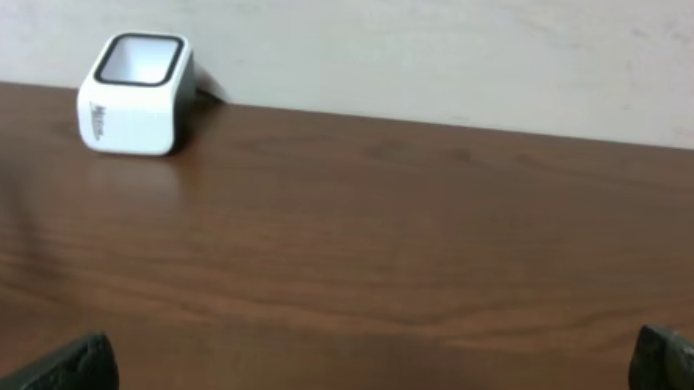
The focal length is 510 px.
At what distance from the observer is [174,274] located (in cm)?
35.4

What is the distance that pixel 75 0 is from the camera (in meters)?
0.567

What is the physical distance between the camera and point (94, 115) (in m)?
0.464

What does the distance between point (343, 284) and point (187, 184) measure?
18.4 cm

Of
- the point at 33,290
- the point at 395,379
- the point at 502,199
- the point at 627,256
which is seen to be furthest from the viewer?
the point at 502,199

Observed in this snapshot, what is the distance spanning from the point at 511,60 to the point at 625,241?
23.7 centimetres

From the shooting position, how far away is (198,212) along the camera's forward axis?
41.9cm

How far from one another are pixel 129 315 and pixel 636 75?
55.0 centimetres

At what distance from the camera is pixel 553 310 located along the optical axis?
34.5 centimetres

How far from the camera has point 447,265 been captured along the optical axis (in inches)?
15.00

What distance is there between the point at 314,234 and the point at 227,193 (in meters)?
0.093

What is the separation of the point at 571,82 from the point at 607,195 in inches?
5.80

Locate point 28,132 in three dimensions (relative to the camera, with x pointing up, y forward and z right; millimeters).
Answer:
(63, 516, -318)

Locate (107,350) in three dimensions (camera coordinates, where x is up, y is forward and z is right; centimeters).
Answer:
(-2.8, 9.5, -4.4)

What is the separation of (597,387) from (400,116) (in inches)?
14.89

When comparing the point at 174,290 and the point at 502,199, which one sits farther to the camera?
the point at 502,199

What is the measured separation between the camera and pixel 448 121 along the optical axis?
0.596m

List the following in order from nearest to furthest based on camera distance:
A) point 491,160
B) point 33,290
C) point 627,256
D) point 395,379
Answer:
1. point 395,379
2. point 33,290
3. point 627,256
4. point 491,160

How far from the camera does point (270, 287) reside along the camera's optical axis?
1.144ft

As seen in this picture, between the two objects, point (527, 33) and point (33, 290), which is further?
point (527, 33)

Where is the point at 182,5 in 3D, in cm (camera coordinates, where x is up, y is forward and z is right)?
(20.7, 55.8, -17.9)

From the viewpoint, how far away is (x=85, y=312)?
32.1 centimetres

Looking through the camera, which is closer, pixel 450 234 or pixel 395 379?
pixel 395 379
